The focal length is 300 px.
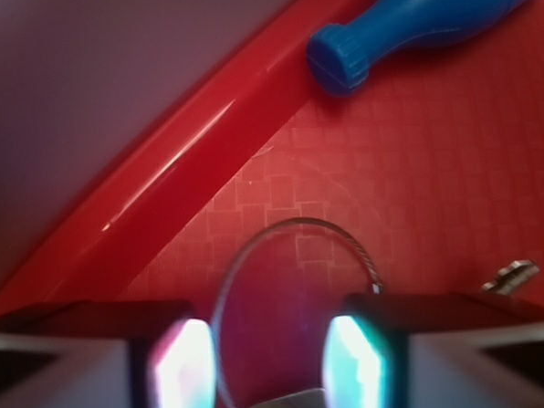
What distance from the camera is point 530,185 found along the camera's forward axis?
0.305 ft

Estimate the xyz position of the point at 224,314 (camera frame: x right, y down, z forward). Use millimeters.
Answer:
(-13, 31, 83)

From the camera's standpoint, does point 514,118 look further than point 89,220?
Yes

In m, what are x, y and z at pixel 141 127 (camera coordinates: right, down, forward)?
(-0.034, -0.020, 0.078)

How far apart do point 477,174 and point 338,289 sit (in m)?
0.057

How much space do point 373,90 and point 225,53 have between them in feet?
0.158

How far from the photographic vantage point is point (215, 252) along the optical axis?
8.6 cm

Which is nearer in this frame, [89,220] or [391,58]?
[89,220]

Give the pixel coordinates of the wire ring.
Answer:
[292, 253]

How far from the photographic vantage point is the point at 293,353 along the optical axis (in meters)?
0.081

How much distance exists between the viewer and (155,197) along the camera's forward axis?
0.252ft

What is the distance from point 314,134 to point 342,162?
12 millimetres

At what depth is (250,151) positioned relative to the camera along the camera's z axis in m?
0.091

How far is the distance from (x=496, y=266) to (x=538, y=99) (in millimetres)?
63

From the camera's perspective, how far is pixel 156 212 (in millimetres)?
79

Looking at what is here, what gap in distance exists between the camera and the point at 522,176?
0.093 meters

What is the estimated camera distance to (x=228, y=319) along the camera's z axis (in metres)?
0.083
